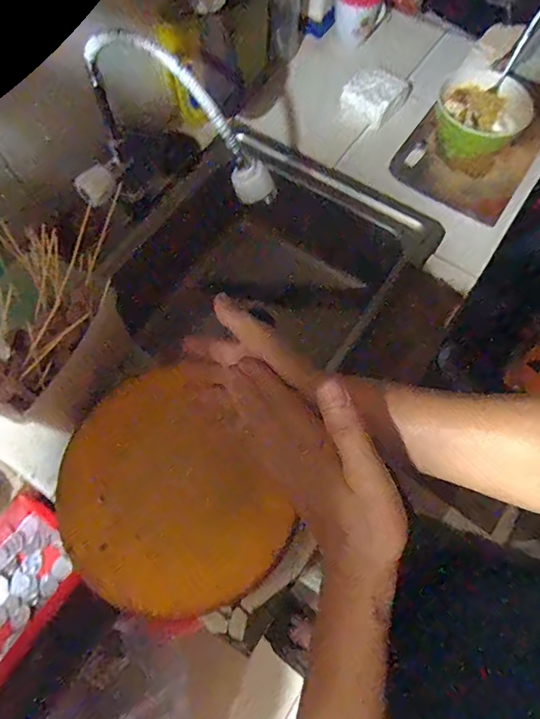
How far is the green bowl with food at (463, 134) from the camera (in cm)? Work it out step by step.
Endpoints: (435, 113), (534, 113)
Actual size ≈ 16.5 cm
Size in the image = 534 - 435 = 99 px
Focal length ≈ 470 px
Depth = focal length * actual size / size in the image = 470 * 16.5 / 99 = 78.3 cm
